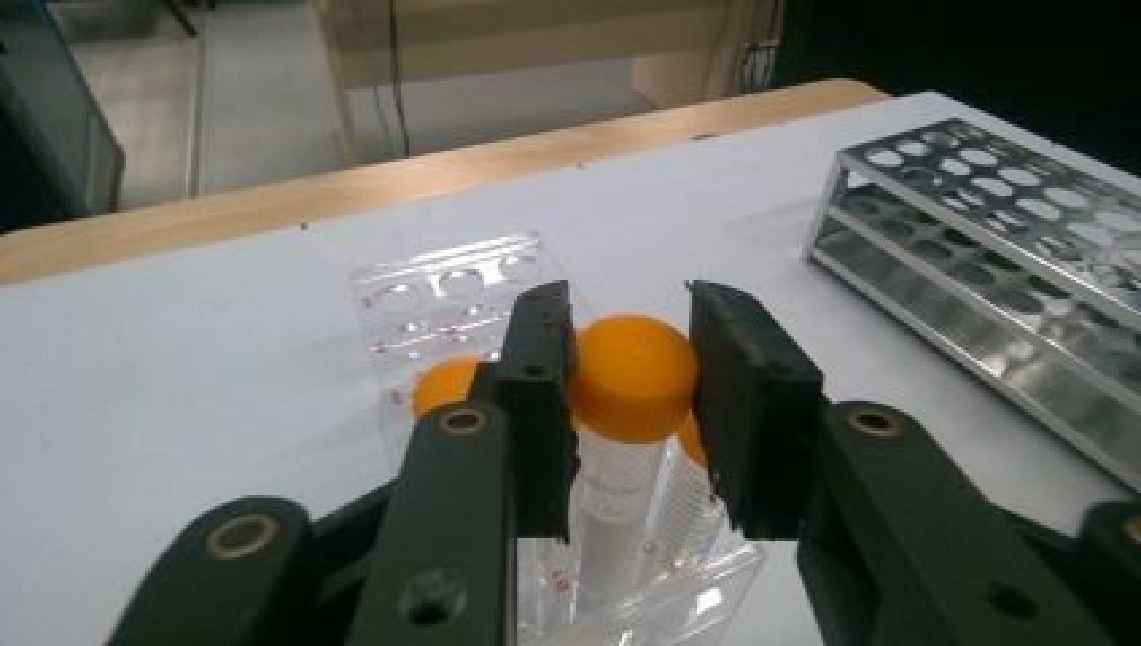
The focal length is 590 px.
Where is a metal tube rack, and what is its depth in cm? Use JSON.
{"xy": [970, 230], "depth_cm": 26.5}
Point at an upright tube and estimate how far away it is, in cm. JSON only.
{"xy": [633, 378], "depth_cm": 9.9}
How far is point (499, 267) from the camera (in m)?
0.23
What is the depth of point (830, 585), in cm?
6.9
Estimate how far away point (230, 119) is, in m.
2.10
